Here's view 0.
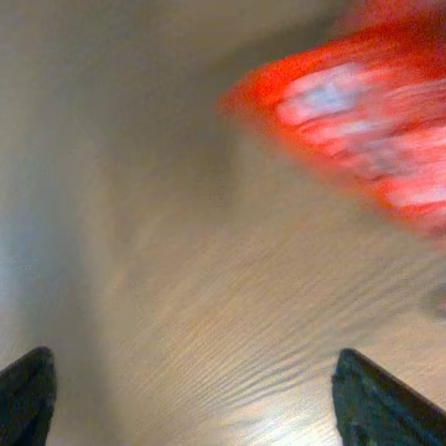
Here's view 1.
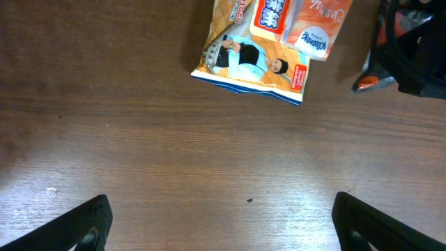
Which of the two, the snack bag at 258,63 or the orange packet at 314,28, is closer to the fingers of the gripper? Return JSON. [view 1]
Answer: {"result": "snack bag"}
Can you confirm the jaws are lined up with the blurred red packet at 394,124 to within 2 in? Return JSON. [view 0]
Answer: {"result": false}
